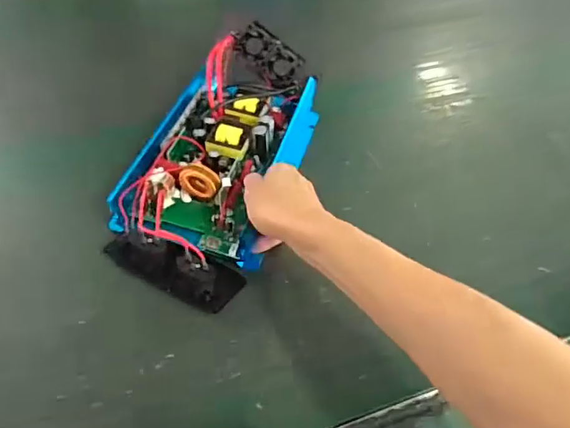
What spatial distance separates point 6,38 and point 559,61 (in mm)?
1211

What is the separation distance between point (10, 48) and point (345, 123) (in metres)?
0.78

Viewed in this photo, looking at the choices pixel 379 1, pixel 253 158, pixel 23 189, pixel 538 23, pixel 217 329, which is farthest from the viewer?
pixel 538 23

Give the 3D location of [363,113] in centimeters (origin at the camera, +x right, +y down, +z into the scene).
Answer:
(20.1, -25.9, 121.2)

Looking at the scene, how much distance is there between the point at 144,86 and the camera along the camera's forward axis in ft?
4.01

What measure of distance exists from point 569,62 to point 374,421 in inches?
40.43

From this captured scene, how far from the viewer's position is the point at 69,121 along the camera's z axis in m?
1.16

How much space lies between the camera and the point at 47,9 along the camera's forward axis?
1014mm

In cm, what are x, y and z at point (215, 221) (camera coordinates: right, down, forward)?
(-7.3, 0.7, 49.2)

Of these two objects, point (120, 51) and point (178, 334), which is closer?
point (178, 334)

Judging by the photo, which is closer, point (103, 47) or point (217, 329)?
point (217, 329)

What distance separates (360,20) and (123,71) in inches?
23.47

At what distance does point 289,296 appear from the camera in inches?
18.78

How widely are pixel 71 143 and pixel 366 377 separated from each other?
102.8 centimetres

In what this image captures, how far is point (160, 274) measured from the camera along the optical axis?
474mm

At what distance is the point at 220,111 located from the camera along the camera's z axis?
22.42 inches

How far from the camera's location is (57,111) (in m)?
1.13

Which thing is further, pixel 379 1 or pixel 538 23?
pixel 538 23

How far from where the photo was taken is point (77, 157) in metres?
1.21

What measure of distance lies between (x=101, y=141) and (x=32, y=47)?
0.925 feet

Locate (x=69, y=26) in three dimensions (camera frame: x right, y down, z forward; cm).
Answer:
(-48.7, -42.3, 106.5)

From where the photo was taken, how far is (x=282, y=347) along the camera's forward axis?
451 mm

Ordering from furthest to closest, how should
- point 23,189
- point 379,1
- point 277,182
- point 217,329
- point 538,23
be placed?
point 538,23
point 23,189
point 379,1
point 217,329
point 277,182
